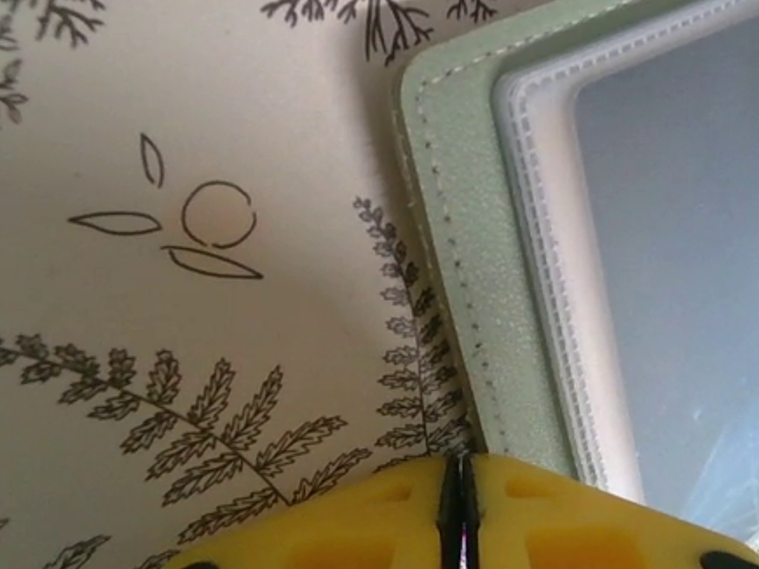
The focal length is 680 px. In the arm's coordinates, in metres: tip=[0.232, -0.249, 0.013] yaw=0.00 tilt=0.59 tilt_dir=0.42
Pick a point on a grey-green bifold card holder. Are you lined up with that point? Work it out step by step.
Grey-green bifold card holder: at (702, 177)
Spot straight below the gripper: (453, 479)
Gap right in the image ~ 0.032 m
Gap up in the image ~ 0.041 m
Image right, in the arm's axes = (cos(yaw), sin(yaw)) = (cos(0.00), sin(0.00)) = (1.000, 0.000)
Image up, in the arm's axes = (-sin(yaw), cos(yaw)) = (0.000, 1.000)
Move = gap right * image right + gap up * image up = 0.032 * (1.000, 0.000) + 0.041 * (0.000, 1.000) = (0.032, 0.041) m
Goal = tip + move = (0.232, -0.249) + (0.032, 0.041) = (0.264, -0.208) m
Length of the move = sqrt(0.032**2 + 0.041**2) = 0.052 m
Lined up (within 0.02 m)? 0.052 >= 0.02, so no
